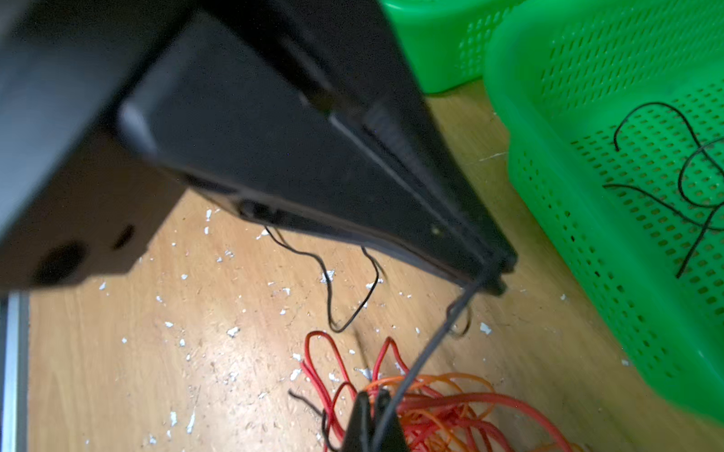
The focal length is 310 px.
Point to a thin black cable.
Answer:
(424,355)

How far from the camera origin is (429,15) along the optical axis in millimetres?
199

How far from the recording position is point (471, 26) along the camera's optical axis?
21.6 cm

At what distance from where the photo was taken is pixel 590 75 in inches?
8.95

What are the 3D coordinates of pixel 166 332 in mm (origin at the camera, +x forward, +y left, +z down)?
(235, 149, 76)

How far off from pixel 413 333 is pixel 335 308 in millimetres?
58

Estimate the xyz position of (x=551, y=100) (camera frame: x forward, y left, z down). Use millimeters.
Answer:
(233, -146, -90)

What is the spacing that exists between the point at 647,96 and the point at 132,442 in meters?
0.46

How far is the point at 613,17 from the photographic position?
199mm

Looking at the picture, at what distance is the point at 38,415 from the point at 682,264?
45.6 cm

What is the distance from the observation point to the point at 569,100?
238 millimetres

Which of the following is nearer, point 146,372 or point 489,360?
point 489,360

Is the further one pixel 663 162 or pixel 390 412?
pixel 663 162

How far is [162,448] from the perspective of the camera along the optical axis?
20.2 centimetres

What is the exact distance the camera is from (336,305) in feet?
0.73

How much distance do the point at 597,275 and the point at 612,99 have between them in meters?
0.17

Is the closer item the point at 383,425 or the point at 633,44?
the point at 383,425

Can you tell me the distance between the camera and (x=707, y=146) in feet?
0.74
